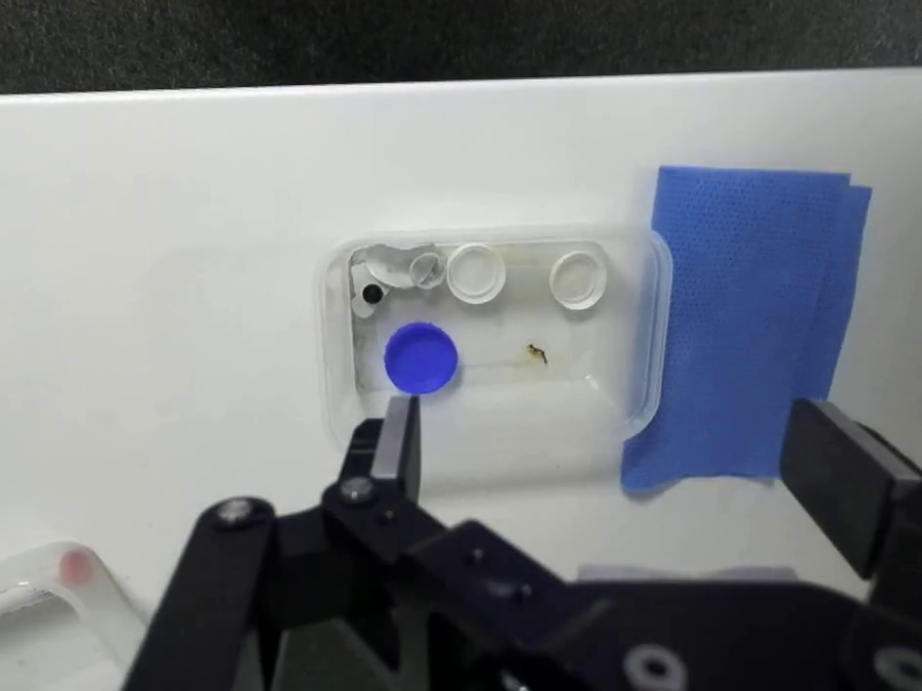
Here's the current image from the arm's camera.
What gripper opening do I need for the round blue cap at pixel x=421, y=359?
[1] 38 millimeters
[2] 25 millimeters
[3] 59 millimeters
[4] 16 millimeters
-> 1
